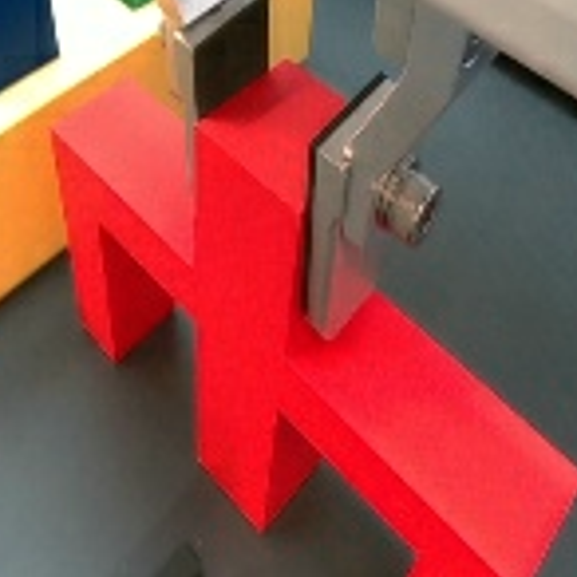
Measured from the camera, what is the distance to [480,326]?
0.821 ft

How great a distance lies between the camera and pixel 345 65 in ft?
1.10

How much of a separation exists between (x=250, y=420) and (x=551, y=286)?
15.4cm

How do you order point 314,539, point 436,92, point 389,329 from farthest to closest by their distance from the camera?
1. point 314,539
2. point 389,329
3. point 436,92

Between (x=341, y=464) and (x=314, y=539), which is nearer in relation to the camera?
(x=341, y=464)

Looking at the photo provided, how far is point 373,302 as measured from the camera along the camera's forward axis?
0.16 metres

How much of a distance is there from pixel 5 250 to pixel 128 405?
6.3 centimetres

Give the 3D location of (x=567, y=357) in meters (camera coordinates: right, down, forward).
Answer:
(0.108, 0.021, 0.246)

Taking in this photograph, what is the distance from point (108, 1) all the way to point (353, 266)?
0.16m

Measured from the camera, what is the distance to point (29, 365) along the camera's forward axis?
0.22m

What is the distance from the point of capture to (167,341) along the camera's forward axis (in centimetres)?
23.0

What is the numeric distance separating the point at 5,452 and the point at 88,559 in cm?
4.3

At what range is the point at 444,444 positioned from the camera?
14.1 centimetres

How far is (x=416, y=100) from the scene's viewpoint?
10.7 centimetres

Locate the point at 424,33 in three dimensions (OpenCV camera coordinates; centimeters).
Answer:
(2.1, -3.0, 10.1)

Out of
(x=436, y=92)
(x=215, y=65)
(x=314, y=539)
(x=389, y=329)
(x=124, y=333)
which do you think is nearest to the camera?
(x=436, y=92)

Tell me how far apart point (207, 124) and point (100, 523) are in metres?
0.11

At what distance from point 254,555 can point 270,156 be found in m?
0.10

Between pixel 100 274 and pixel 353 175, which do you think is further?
pixel 100 274

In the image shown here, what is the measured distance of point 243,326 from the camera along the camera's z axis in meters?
0.16

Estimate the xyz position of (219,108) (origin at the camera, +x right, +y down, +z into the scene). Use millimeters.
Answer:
(-16, -30, 142)

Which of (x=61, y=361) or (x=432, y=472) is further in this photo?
(x=61, y=361)

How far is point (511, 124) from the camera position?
0.32 metres
